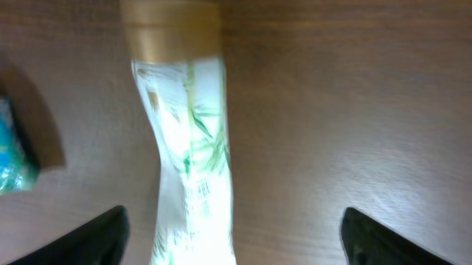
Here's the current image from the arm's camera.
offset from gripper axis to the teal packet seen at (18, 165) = Left by 17.7 cm, then down by 3.5 cm.
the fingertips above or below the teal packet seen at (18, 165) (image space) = Below.
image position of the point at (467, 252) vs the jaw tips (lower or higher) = Lower.
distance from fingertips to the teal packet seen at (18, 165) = 20.3 cm.
